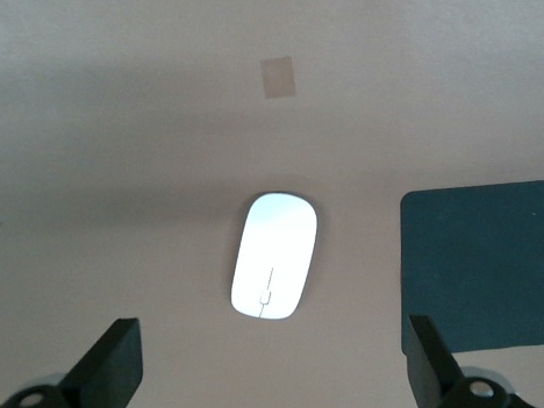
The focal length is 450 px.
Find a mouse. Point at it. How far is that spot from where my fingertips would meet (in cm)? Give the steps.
Where the fingertips would meet: pixel (276, 325), depth ~ 16.4 cm
Mouse: pixel (279, 234), depth ~ 36.5 cm
Forward = object depth - fingertip depth = 36.5 - 16.4 = 20.1 cm
Right of the fingertips ~ -1.0 cm
Down from the fingertips ~ 0.2 cm
Straight-line distance = sqrt(forward**2 + right**2 + down**2) = sqrt(20.1**2 + (-1.0)**2 + 0.2**2) = 20.1 cm
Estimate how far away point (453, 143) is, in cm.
37.1
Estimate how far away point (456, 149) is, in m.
0.373
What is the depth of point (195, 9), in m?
0.333
